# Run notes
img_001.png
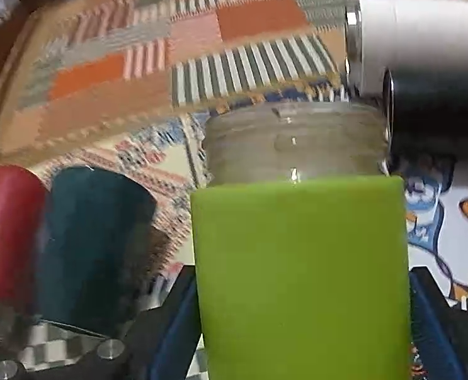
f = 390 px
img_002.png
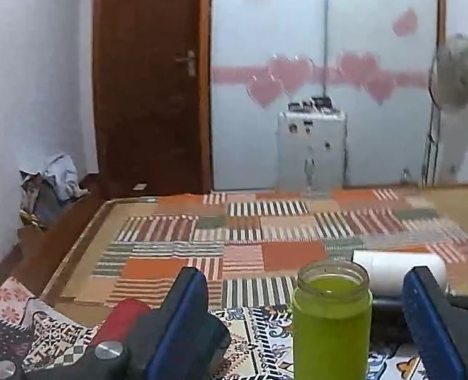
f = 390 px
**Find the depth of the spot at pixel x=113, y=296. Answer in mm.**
902

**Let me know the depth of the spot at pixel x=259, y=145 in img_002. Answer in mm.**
2365

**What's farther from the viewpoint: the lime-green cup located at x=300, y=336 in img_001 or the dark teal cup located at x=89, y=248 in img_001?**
dark teal cup

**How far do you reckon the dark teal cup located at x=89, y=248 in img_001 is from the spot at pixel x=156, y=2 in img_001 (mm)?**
908

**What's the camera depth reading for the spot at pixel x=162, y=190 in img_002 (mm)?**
3065

